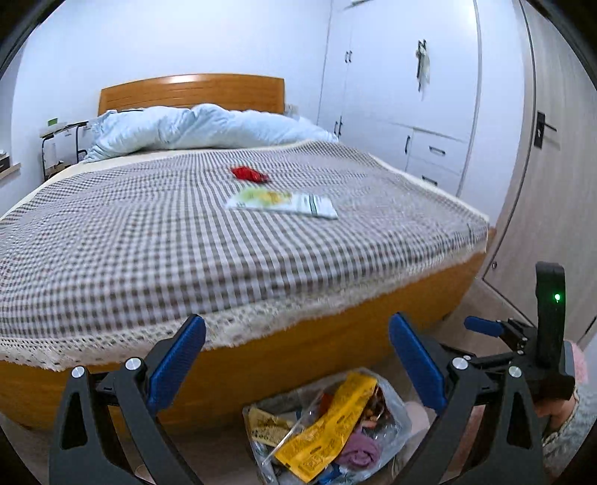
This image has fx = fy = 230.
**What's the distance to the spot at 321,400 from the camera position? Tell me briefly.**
351 mm or so.

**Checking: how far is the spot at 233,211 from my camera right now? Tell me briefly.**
Depth: 308 mm.

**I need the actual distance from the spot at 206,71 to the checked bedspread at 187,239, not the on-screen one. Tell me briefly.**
approx 2085 mm

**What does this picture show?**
A gripper with two jaws is held in a bedroom, facing a bed with a few items on it and a bin of rubbish on the floor.

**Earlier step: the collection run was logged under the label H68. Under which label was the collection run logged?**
The collection run was logged under the label H68.

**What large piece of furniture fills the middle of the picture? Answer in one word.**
Bed

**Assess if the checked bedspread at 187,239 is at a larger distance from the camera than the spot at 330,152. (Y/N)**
N

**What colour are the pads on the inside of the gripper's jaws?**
The pads are blue.

